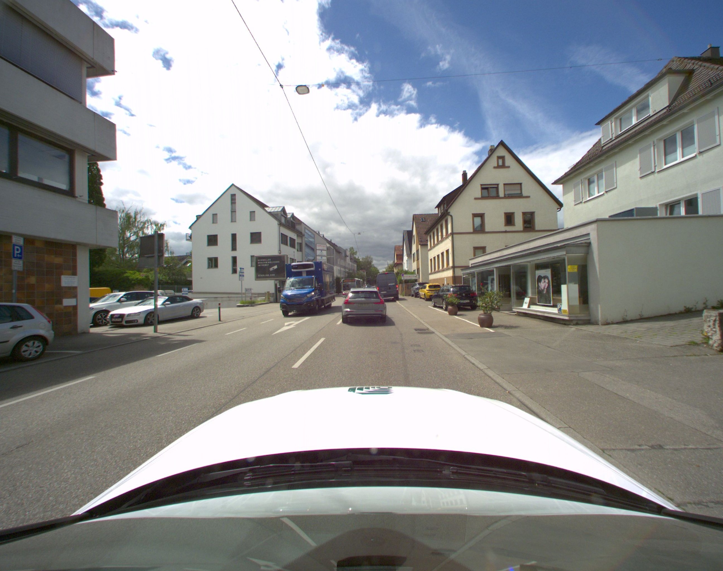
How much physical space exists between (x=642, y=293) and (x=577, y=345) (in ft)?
13.1

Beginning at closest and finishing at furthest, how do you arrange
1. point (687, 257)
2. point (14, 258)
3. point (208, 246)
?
point (687, 257)
point (14, 258)
point (208, 246)

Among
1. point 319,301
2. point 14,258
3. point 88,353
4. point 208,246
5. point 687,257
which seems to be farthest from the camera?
point 208,246

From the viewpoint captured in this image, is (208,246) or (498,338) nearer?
(498,338)

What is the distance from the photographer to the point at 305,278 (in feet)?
53.9

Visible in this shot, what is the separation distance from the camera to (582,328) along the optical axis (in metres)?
7.74

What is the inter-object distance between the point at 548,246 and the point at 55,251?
18.1 m

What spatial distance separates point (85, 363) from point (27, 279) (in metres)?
5.99

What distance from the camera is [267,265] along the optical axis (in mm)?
30752

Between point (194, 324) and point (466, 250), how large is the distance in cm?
2028

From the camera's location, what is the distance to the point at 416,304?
2126 cm

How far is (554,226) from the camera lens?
75.6ft

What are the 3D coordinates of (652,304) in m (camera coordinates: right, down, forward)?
(8.36, 0.59, 7.90)

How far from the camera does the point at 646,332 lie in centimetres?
654

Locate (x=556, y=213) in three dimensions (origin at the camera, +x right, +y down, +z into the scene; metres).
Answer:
(16.15, -5.92, 23.02)

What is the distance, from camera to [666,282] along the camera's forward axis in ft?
25.9

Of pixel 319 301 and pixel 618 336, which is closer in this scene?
pixel 618 336

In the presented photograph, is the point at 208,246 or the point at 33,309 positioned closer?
the point at 33,309

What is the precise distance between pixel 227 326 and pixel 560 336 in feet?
39.5

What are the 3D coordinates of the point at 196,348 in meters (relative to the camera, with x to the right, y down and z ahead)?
(-4.48, 1.69, 7.13)

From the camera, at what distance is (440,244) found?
2758 cm

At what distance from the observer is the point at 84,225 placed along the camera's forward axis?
10137 millimetres

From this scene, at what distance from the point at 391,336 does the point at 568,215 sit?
16.3 meters
